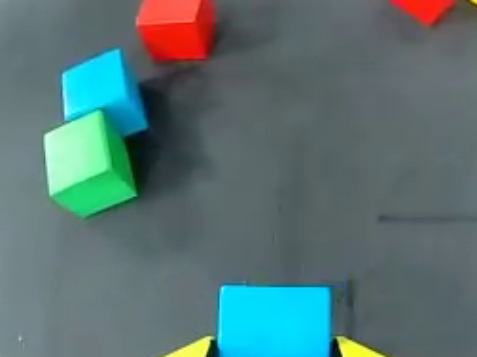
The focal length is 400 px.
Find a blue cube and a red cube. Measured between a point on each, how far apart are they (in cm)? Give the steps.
Blue cube: pixel (273, 329), depth ≈ 10.0 cm
Red cube: pixel (176, 8), depth ≈ 16.9 cm
Difference across the image ≈ 13.3 cm
Depth difference = 16.9 - 10.0 = 6.9 cm
Distance = √(difference across the image² + depth difference²) = √(13.3² + 6.9²) = 15.0 cm
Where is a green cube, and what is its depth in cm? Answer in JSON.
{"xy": [89, 174], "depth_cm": 14.1}
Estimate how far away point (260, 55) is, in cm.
19.2
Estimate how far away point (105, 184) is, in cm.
15.0
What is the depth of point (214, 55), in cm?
19.4
